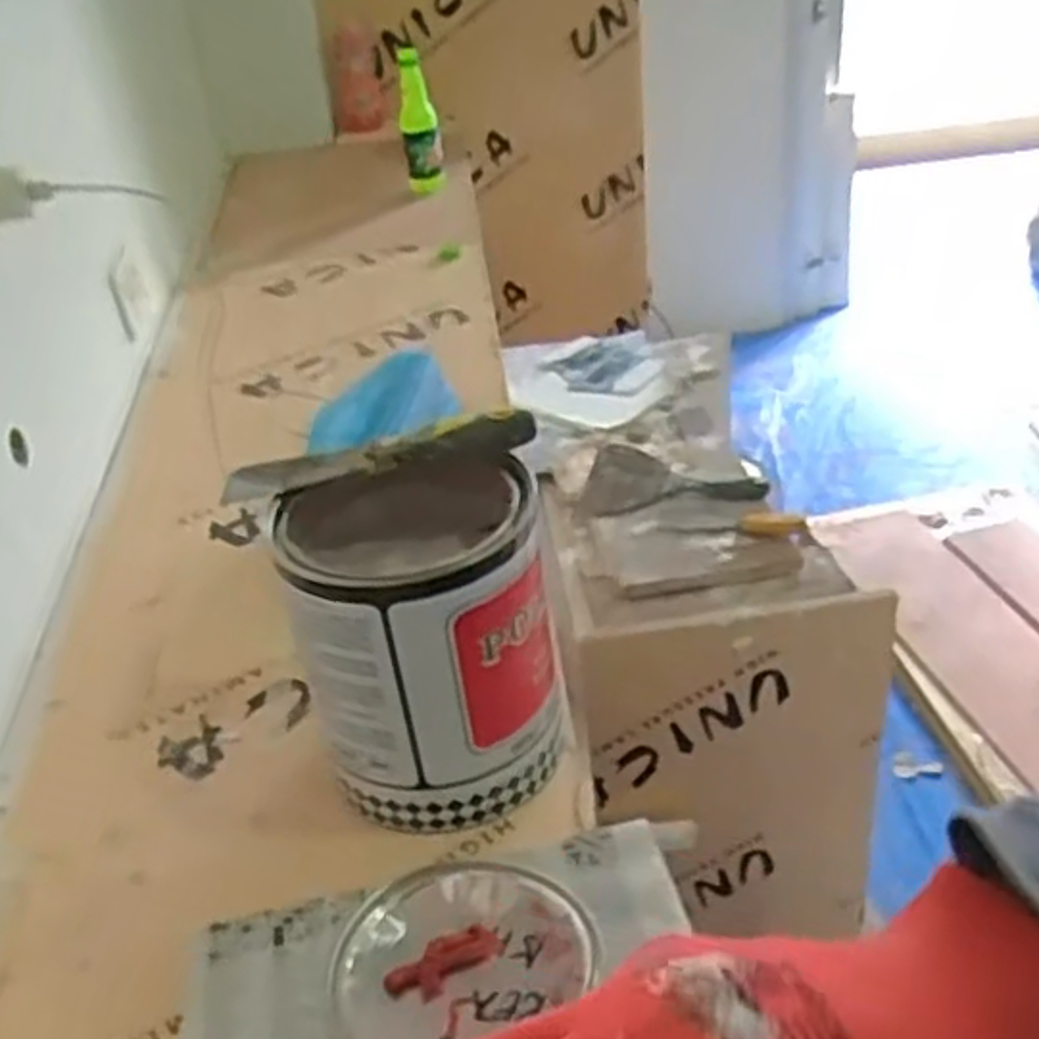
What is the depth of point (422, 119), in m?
1.718
